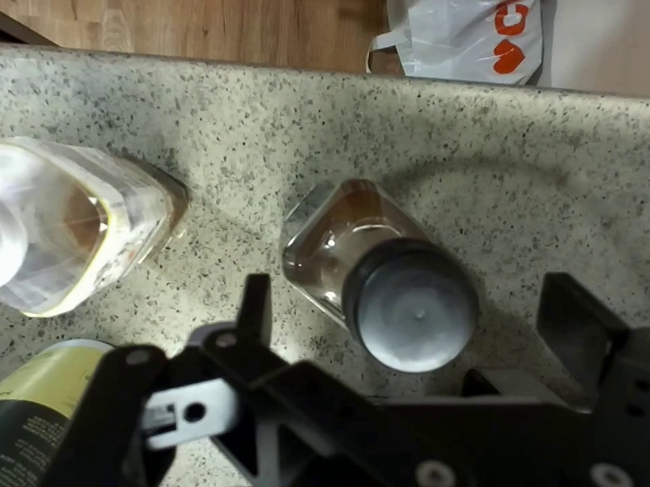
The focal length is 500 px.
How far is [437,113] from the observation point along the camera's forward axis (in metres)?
0.357

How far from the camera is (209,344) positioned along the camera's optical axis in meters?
0.113

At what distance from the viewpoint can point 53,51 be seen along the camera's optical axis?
1.068 feet

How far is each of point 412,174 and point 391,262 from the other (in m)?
0.227

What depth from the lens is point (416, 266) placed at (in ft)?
0.477

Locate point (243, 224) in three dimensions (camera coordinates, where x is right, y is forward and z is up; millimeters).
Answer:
(-58, 352, 14)

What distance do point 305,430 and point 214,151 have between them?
0.286 m

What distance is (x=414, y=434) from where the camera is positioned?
0.077 meters

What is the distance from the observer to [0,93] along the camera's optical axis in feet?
1.061

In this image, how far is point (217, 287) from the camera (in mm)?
356

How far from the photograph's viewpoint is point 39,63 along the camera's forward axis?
324mm

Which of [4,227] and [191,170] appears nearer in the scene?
[4,227]

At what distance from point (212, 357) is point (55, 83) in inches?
11.69

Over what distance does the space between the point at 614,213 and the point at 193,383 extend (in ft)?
1.222

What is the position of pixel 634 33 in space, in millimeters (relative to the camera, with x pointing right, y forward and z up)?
(477, 775, 324)

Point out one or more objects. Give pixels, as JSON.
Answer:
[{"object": "upright brown tea bottle", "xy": [347, 236]}]

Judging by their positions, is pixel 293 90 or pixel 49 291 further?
pixel 293 90
